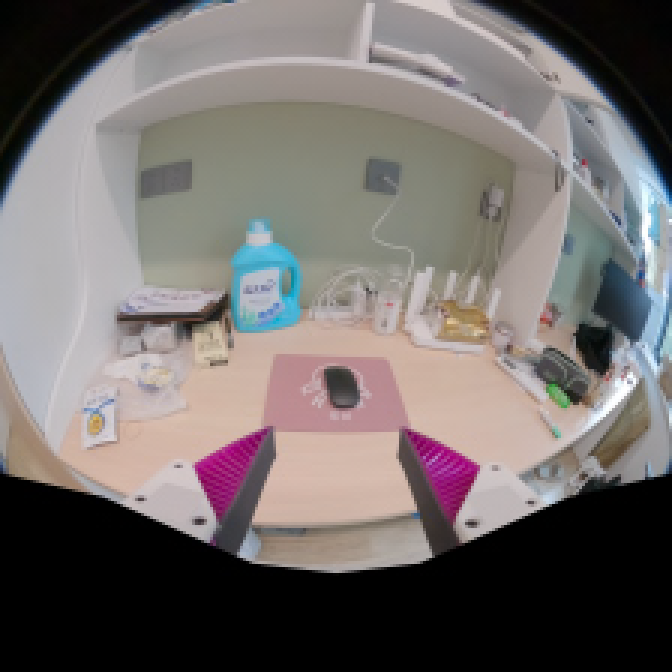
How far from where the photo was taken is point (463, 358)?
647mm

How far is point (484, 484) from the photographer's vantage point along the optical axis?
8.1 cm

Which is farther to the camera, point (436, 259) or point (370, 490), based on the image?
point (436, 259)

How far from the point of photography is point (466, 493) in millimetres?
83

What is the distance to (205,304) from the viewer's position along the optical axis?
1.949 ft

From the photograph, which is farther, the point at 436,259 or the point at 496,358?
the point at 436,259

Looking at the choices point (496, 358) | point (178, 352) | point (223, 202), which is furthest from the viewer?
point (496, 358)

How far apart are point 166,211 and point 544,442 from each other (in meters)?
1.106

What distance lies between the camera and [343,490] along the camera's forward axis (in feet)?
1.089

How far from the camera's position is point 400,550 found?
0.769m

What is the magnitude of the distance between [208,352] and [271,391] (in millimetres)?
169

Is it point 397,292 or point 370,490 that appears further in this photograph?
point 397,292

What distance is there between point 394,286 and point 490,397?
35.8cm

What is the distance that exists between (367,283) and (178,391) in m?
0.573

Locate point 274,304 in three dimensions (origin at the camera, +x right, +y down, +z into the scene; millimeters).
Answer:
(-152, -75, 631)

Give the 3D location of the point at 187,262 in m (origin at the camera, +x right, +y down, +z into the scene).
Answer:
(-0.428, -0.209, 0.647)

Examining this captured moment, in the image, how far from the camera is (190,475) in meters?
0.086

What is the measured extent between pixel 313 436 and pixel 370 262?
1.668 ft

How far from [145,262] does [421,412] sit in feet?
2.764

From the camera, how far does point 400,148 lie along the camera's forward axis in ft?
1.817

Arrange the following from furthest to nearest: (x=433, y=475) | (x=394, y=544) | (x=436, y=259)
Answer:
(x=394, y=544), (x=436, y=259), (x=433, y=475)

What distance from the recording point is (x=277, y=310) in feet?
2.117

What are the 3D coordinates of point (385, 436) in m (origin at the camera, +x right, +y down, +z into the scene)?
(0.084, 0.174, 0.424)
